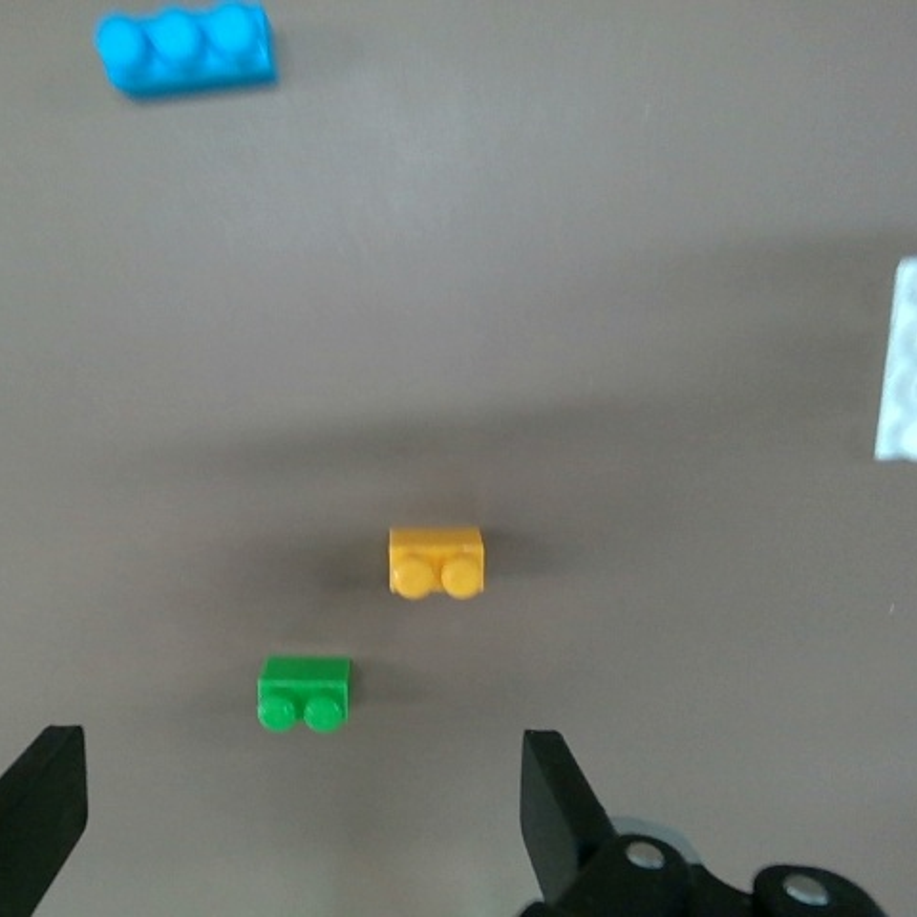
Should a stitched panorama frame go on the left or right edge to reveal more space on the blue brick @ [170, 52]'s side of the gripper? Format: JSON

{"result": "left"}

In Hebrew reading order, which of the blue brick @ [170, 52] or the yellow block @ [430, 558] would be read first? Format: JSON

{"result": "the yellow block"}

